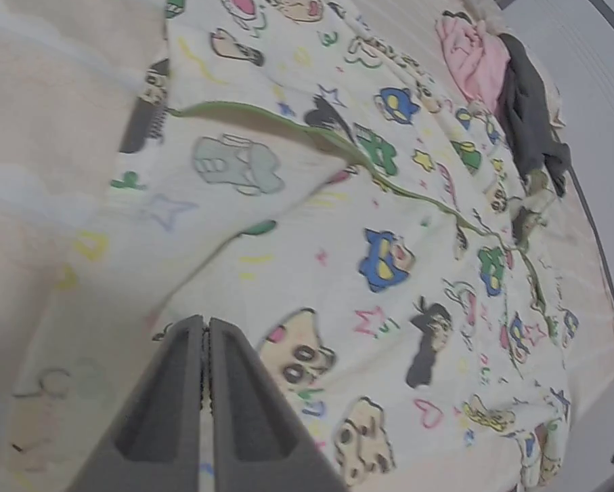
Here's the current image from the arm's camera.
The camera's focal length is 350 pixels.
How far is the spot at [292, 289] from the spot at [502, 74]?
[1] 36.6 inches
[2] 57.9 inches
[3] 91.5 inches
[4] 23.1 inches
4
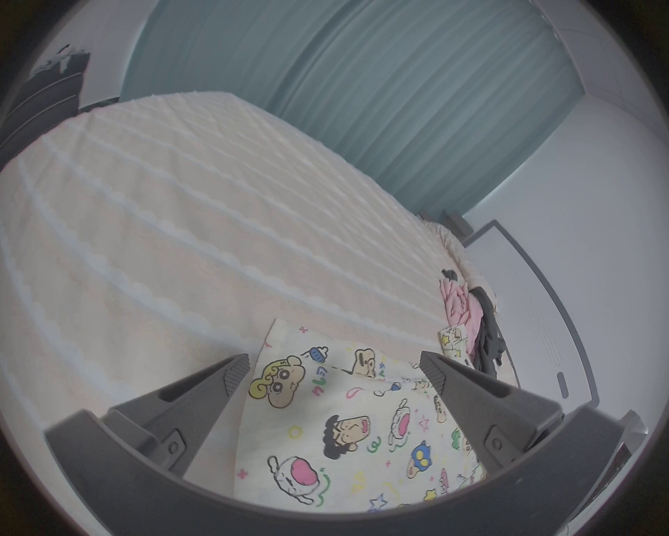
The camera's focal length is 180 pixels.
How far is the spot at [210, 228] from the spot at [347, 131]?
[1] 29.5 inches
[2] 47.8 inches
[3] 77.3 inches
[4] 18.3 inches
2
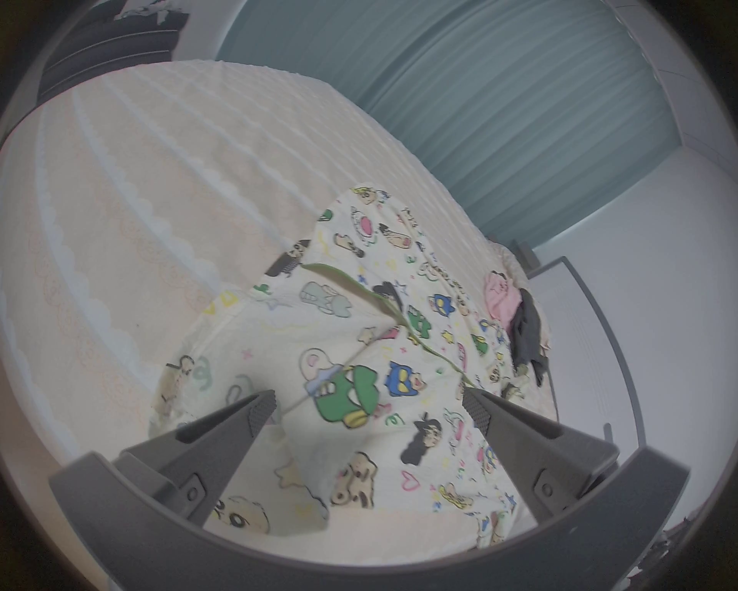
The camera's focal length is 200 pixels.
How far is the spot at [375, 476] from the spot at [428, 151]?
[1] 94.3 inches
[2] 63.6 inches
2
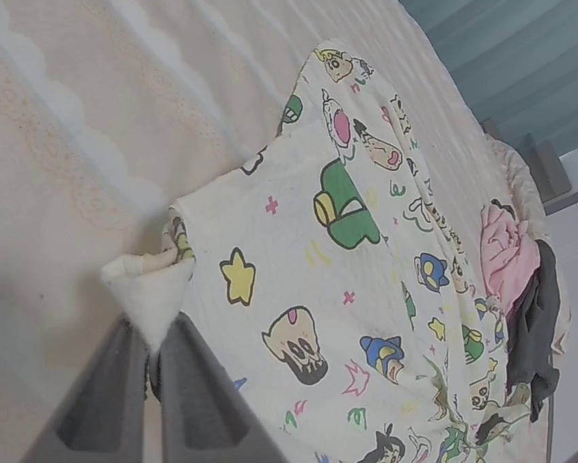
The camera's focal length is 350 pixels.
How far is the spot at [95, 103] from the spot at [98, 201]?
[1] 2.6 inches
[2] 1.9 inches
2
